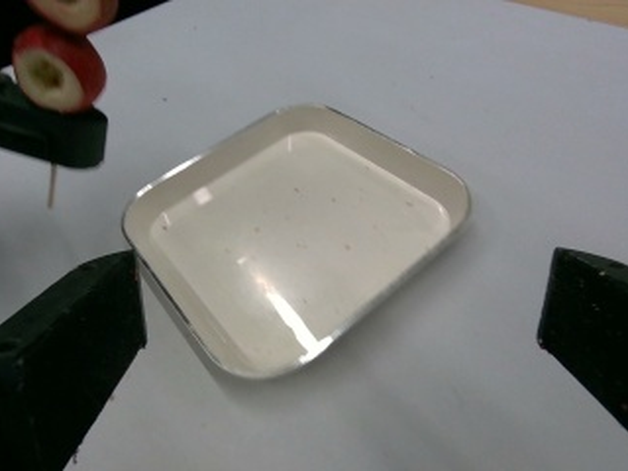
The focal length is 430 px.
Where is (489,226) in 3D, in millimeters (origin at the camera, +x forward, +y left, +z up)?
(221, -90, 5)

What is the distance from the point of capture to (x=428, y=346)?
184 millimetres

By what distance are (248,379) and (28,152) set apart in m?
0.132

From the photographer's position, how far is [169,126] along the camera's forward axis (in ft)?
1.070

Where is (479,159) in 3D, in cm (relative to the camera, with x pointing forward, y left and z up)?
(25.4, -9.8, 4.5)

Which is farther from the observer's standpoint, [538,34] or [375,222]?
[538,34]

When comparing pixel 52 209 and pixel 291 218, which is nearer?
pixel 291 218

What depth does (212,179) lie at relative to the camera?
27.2 centimetres

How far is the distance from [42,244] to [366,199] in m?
0.200

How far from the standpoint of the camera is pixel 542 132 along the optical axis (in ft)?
0.860

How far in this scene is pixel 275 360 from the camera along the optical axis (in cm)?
18.6

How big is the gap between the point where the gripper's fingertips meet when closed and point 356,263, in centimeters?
10.2

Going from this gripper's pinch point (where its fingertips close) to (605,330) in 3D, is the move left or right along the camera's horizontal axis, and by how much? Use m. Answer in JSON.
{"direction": "right", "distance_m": 0.047}

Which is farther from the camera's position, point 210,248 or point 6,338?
point 210,248

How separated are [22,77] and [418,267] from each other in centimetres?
17.6

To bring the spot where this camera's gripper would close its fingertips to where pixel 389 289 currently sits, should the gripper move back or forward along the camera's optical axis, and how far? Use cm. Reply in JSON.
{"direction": "forward", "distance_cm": 7.3}

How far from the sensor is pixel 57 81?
6.08 inches

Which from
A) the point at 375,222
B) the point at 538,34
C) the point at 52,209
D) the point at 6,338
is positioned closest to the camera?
the point at 6,338

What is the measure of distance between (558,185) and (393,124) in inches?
4.22

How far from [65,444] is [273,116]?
245 mm

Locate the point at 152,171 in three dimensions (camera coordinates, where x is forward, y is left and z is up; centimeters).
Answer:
(29.2, 11.2, 4.4)

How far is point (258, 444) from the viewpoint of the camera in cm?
16.7

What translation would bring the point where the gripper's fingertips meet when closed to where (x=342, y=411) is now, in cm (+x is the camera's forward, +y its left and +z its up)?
(5.8, -0.6, -6.4)

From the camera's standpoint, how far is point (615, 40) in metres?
0.316

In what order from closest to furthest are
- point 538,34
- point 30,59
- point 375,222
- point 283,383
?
1. point 30,59
2. point 283,383
3. point 375,222
4. point 538,34

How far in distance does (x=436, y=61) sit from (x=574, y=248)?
19.1 centimetres

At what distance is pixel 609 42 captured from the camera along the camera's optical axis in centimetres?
31.6
